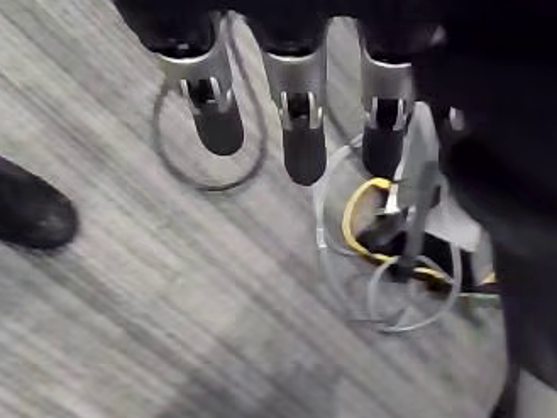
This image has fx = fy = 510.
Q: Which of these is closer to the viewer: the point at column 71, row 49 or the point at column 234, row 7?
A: The point at column 234, row 7.
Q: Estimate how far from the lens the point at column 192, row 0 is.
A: 0.082 metres.
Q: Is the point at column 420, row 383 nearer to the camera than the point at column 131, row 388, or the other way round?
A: The point at column 131, row 388.
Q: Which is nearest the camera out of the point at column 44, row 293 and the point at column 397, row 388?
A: The point at column 44, row 293.
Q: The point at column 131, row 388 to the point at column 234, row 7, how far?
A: 0.573 metres.
